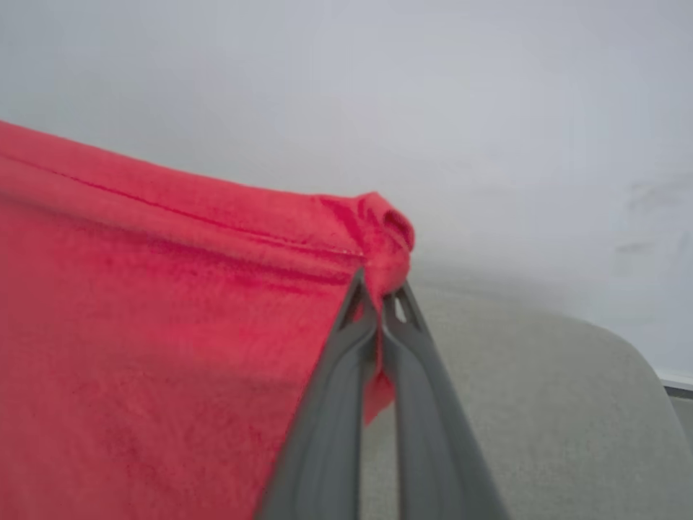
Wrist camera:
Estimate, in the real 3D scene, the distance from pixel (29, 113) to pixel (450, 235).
approx 0.633m
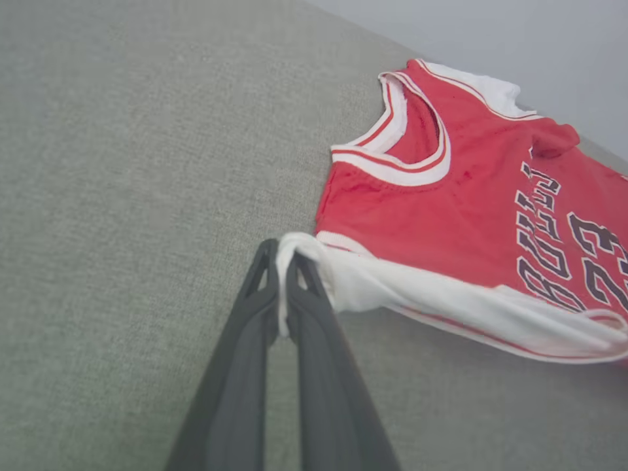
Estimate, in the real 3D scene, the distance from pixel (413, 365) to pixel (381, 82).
approx 0.257m
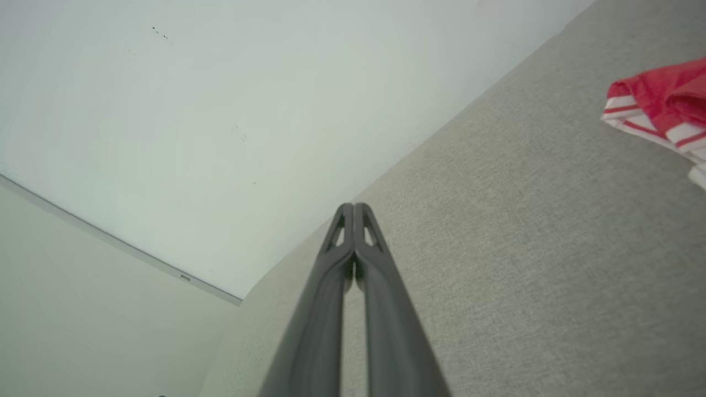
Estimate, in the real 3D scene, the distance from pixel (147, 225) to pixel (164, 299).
approx 0.309m
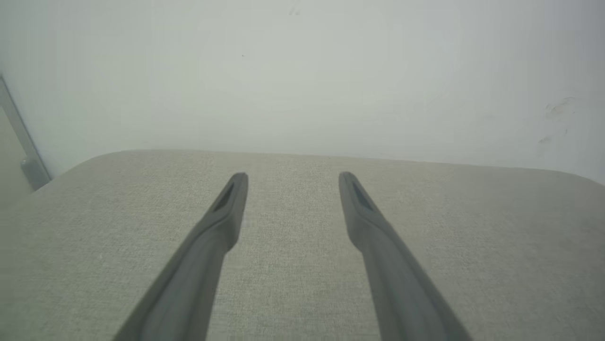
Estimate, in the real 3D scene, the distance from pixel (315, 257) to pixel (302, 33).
approx 0.463m
